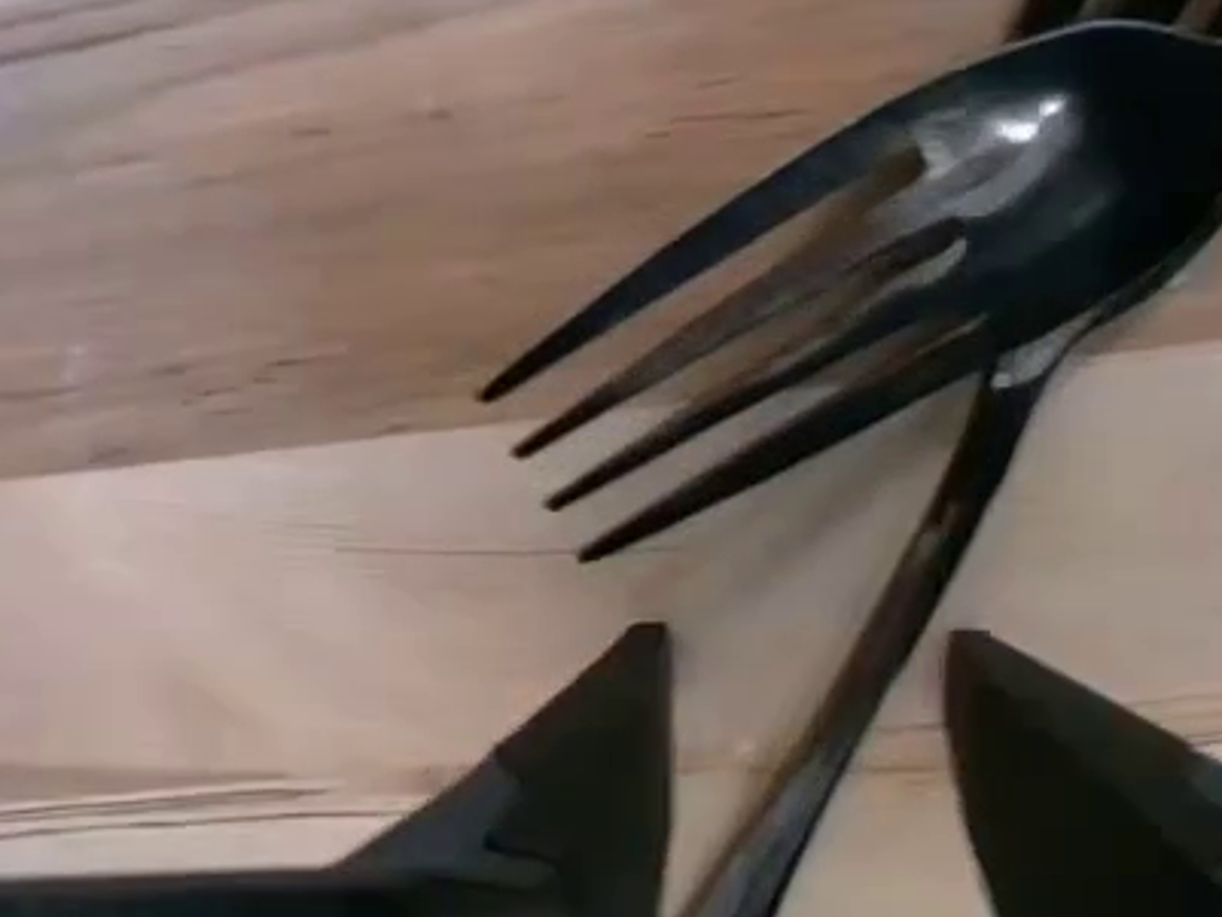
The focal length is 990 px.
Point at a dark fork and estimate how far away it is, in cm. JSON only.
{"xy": [1092, 135], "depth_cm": 7.3}
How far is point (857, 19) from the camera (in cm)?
7.0
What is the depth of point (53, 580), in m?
0.094
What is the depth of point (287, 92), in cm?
7.0
